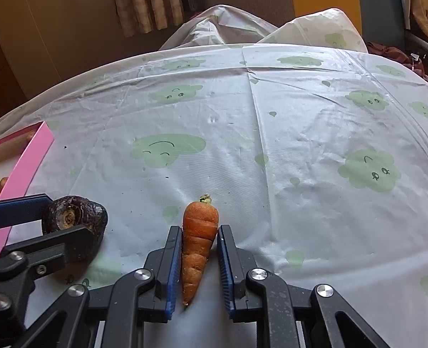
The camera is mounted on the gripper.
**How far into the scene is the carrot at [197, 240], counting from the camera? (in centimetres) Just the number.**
11.2

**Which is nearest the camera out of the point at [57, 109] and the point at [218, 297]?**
point at [218, 297]

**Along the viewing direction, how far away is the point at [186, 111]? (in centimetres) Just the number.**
22.1

